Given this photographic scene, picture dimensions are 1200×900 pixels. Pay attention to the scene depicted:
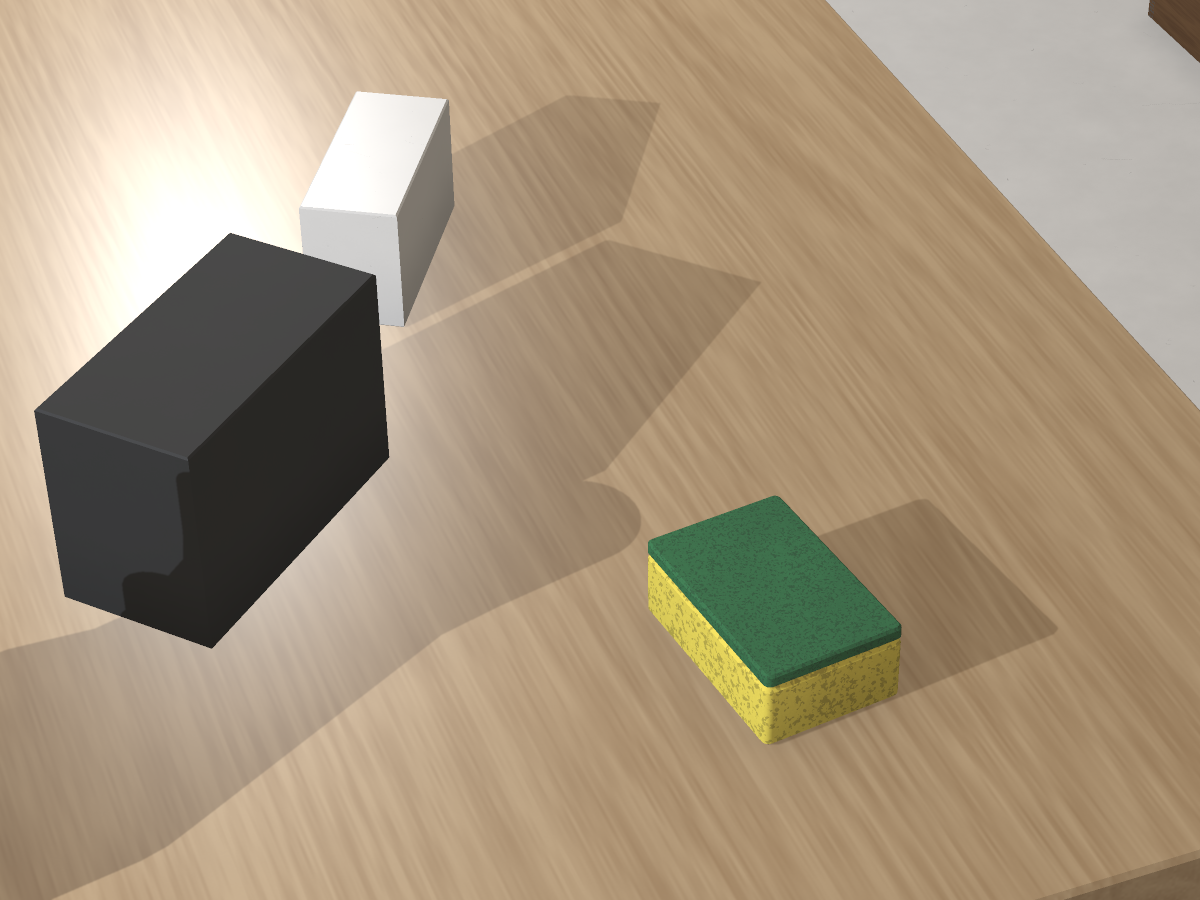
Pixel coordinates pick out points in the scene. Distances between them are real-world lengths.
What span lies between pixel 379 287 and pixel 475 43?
0.797 feet

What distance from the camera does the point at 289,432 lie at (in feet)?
3.643

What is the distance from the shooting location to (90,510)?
1.090m

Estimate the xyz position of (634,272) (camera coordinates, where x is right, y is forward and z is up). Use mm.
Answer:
(15, 1297, 78)

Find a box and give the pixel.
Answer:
[215,437]

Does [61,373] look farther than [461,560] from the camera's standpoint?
Yes

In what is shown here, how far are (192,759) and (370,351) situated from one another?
18.6cm

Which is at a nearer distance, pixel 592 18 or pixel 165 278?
pixel 165 278

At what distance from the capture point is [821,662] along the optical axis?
104.5 centimetres

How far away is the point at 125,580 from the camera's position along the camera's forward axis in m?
1.104

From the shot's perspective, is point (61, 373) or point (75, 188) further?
point (75, 188)

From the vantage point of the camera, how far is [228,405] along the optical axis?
3.518 feet

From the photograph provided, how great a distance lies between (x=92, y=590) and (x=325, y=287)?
0.145 meters

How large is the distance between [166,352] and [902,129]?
0.434 m

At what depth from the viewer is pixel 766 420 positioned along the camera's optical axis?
121.0 centimetres

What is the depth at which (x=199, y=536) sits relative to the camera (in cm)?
107.0

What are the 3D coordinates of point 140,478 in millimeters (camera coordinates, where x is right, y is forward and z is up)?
(-166, 1066, -10)

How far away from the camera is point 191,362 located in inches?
43.06
